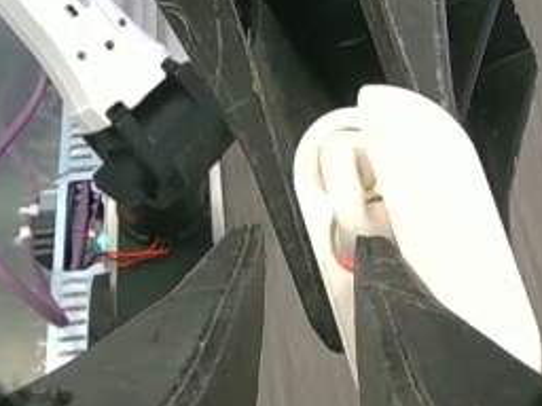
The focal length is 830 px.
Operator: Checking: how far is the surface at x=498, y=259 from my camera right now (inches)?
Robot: 5.4 inches
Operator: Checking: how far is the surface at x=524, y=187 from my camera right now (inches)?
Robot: 25.5 inches
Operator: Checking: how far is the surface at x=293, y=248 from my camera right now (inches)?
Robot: 6.6 inches
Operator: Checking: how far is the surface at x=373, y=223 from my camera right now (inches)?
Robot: 5.9 inches
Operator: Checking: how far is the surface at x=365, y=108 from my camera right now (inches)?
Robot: 5.8 inches
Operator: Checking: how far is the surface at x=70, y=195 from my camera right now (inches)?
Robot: 25.6 inches
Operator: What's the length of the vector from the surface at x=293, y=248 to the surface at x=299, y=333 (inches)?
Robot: 16.8 inches
